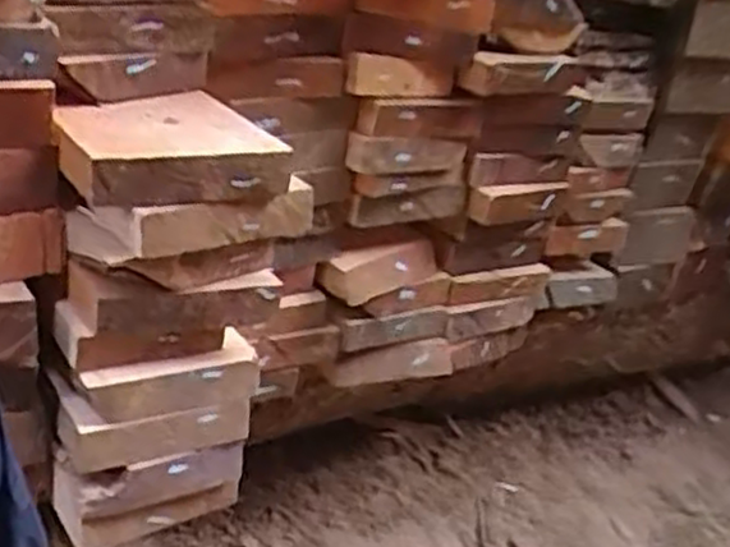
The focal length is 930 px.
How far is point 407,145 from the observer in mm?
783

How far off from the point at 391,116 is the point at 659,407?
2.448 feet

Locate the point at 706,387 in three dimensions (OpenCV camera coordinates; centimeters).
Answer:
(48.6, 16.3, 135.4)

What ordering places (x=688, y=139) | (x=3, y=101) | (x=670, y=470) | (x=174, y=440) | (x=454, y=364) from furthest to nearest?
(x=670, y=470) > (x=688, y=139) > (x=454, y=364) > (x=174, y=440) > (x=3, y=101)

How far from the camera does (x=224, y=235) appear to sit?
574 mm

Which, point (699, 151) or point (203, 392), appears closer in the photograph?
point (203, 392)

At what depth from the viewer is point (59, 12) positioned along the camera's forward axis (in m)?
0.58

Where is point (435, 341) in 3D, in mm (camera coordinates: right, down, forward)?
(67, 65, 888)

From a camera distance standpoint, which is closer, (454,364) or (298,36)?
(298,36)

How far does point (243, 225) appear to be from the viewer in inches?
22.72

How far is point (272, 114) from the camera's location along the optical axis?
2.395 ft

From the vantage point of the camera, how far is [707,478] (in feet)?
4.09

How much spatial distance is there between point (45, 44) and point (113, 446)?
0.25m

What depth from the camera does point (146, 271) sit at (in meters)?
0.56

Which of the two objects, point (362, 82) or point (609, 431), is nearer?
point (362, 82)

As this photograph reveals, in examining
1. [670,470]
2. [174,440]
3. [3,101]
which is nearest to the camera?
[3,101]

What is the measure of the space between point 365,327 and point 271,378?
10.0 centimetres

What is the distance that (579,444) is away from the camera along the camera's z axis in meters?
1.22

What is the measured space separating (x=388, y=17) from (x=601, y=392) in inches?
29.89

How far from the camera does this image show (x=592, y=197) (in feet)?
3.19

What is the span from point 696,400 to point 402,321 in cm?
65.8

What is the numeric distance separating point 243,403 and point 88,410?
0.10 meters

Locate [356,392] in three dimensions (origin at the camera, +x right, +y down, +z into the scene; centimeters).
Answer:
(-0.9, 12.2, 94.8)
